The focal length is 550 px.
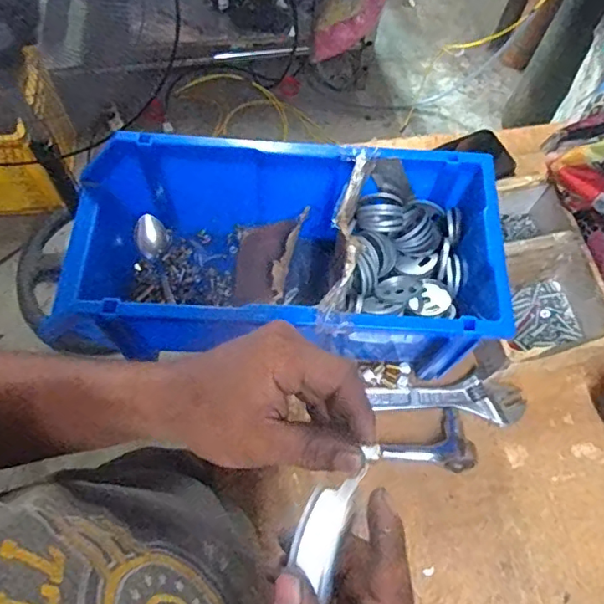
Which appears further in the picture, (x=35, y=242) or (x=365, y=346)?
(x=35, y=242)

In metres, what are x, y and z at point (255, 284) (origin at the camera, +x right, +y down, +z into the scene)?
(-0.054, -0.022, 0.634)

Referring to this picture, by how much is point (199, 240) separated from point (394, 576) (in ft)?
1.74

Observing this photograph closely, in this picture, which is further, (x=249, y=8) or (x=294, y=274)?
(x=249, y=8)

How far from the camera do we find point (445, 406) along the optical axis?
2.057 ft

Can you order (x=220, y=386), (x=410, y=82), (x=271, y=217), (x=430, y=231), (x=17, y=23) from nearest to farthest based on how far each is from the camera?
(x=220, y=386), (x=430, y=231), (x=271, y=217), (x=17, y=23), (x=410, y=82)

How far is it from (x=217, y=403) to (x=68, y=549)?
0.313ft

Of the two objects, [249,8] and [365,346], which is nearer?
[365,346]

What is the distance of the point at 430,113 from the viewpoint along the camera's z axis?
1.84m

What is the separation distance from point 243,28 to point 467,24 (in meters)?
0.90

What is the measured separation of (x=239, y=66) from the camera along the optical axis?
68.43 inches

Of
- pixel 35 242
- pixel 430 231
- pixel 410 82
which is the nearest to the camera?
pixel 430 231

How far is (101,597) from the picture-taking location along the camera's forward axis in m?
0.27

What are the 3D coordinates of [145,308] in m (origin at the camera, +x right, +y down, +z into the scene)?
(-0.137, 0.005, 0.484)

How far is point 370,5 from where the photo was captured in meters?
1.46

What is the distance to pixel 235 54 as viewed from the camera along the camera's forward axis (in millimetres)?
1678

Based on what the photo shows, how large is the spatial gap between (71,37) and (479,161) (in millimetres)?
1511

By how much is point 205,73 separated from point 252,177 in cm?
127.5

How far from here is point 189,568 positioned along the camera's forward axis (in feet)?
1.10

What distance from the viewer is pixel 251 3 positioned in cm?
160.7

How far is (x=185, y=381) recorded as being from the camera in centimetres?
31.6

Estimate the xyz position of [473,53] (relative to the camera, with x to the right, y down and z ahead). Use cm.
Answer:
(62.7, -91.3, 191.9)

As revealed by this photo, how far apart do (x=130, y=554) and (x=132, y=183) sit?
1.392ft
